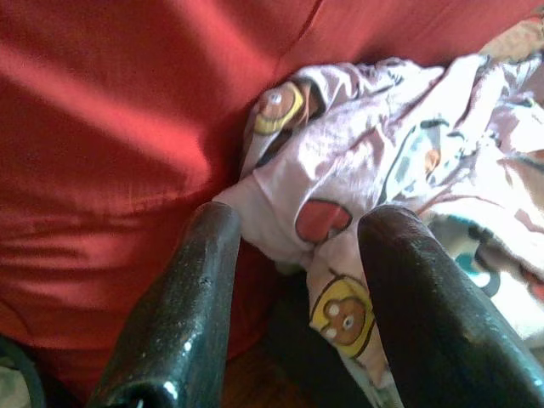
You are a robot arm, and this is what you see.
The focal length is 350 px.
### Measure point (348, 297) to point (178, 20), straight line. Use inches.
My estimate is 10.7 inches.

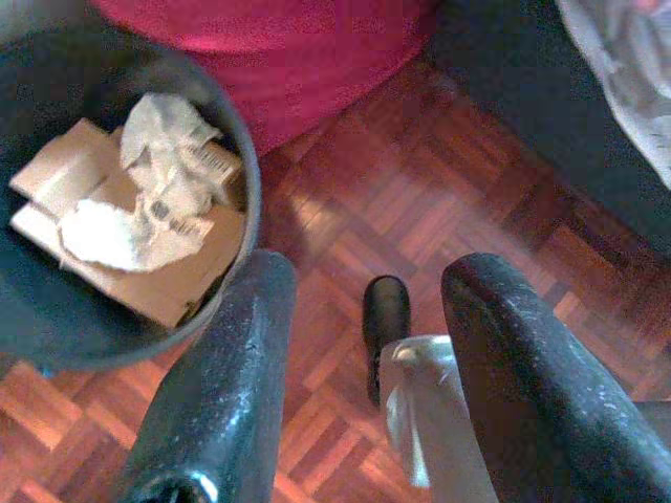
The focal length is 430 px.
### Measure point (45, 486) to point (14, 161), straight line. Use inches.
My estimate is 19.8 inches.

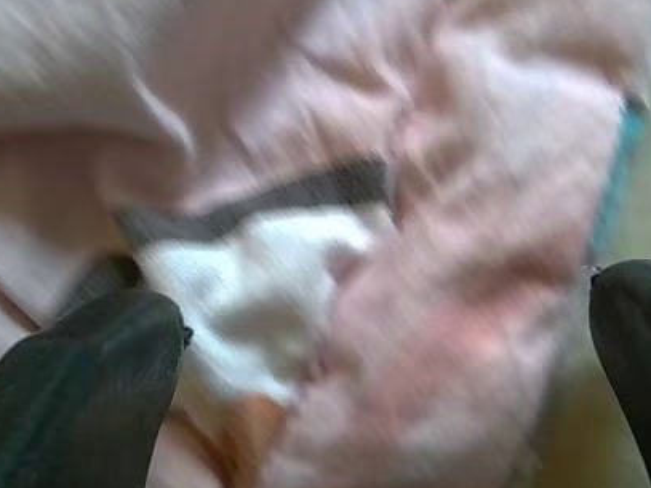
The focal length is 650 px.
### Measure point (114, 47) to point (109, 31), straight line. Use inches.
My estimate is 0.1 inches.

